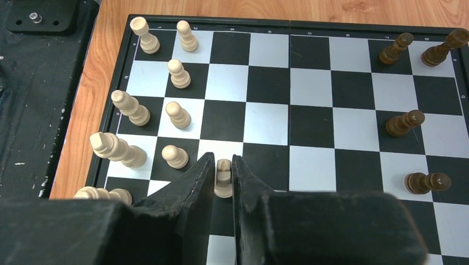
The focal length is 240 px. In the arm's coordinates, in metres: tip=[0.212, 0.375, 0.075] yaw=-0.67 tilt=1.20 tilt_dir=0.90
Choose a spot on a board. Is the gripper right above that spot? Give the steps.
Board: pixel (292, 97)
Going straight down, the gripper lands at: (222, 159)
Error right in the picture ≈ 0.057 m
Error up in the picture ≈ 0.060 m
Picture right, in the arm's axes = (cos(yaw), sin(yaw)) = (cos(-0.67), sin(-0.67)) = (0.784, -0.621)
Picture up, in the arm's axes = (-sin(yaw), cos(yaw)) = (0.621, 0.784)
Move = error right * picture right + error up * picture up = 0.057 * (0.784, -0.621) + 0.060 * (0.621, 0.784) = (0.082, 0.012) m
Goal = tip + move = (0.212, 0.375) + (0.082, 0.012) = (0.294, 0.387) m
Distance to move = sqrt(0.082^2 + 0.012^2) = 0.083 m
Lined up (within 0.02 m)? 0.083 >= 0.02, so no
